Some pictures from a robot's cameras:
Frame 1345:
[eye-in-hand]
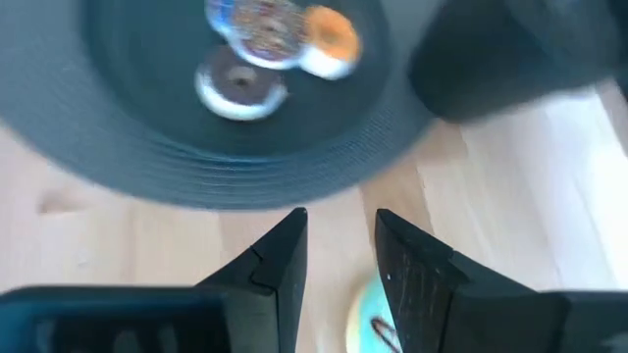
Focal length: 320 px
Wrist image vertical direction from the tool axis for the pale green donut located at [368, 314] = down
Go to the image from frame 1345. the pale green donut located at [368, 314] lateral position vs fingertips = 2cm to the right
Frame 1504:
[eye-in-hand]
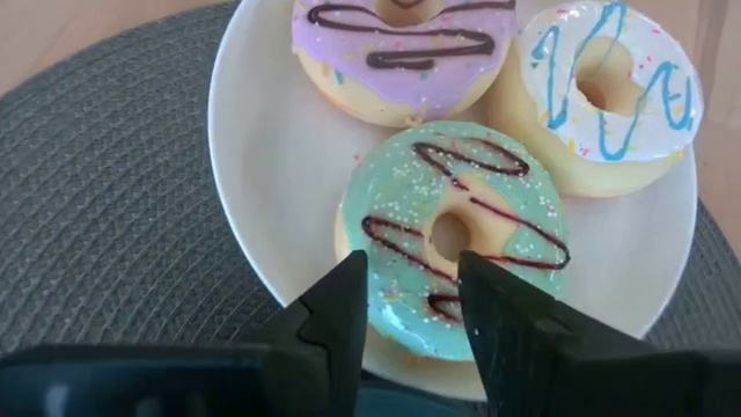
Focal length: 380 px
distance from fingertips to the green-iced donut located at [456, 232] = 3cm
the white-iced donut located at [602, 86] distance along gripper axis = 7cm
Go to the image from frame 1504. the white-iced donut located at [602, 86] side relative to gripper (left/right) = right
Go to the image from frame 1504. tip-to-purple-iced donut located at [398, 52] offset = 0cm to the left / 6cm up / 4cm forward
